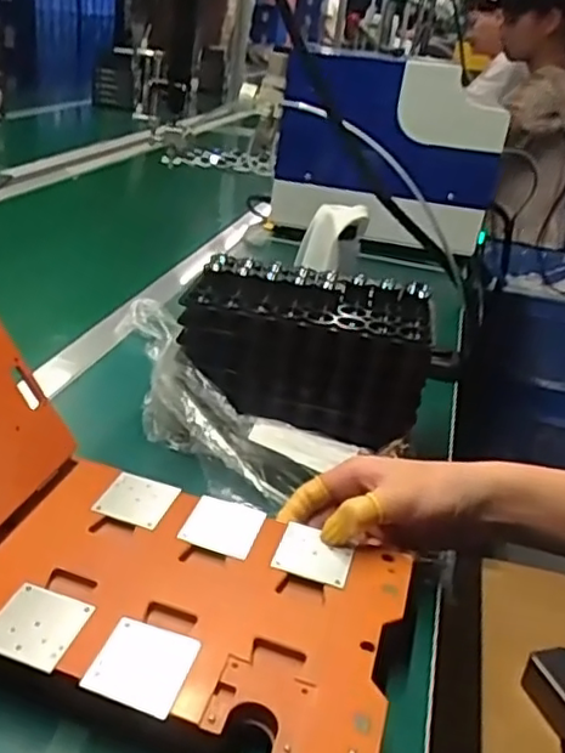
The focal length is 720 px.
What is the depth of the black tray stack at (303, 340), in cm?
59.2
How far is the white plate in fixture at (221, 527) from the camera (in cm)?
46.2
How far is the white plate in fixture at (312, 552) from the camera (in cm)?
43.7
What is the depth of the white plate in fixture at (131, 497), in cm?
47.7
